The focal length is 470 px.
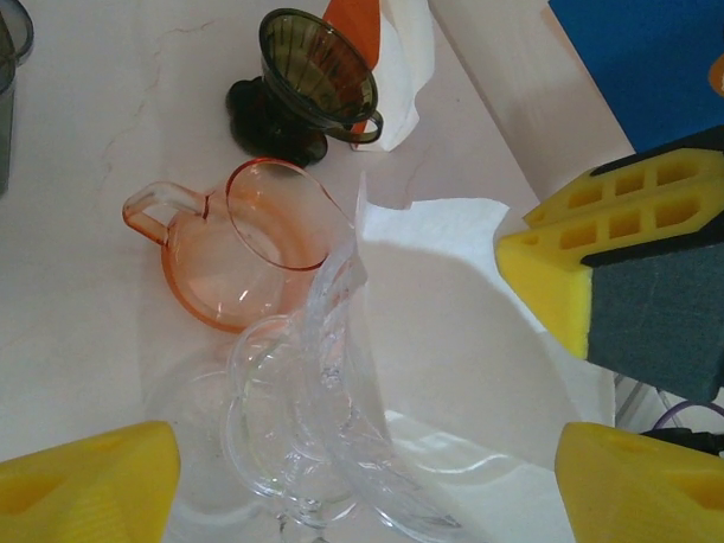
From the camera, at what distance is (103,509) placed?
6.9 centimetres

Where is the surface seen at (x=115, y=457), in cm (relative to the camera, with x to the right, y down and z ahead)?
(-4.0, 3.0, 7.5)

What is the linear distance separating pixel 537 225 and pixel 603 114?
1.998ft

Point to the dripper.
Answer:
(295, 451)

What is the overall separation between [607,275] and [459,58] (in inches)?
28.26

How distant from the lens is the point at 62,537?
0.198 feet

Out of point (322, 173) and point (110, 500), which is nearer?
point (110, 500)

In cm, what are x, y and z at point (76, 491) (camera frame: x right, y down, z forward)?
(-4.0, 3.1, 6.5)

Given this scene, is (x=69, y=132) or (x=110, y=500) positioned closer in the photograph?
(x=110, y=500)

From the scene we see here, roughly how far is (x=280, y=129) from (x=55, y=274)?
0.203m

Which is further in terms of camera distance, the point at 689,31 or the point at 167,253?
the point at 689,31

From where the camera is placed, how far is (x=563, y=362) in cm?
15.0

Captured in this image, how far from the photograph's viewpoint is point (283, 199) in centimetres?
33.6

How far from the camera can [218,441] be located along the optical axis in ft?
0.922

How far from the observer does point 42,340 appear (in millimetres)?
248

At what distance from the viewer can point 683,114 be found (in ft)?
1.915

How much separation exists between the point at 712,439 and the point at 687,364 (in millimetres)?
320

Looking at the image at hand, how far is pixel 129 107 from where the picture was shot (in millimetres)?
335

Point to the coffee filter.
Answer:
(455, 344)
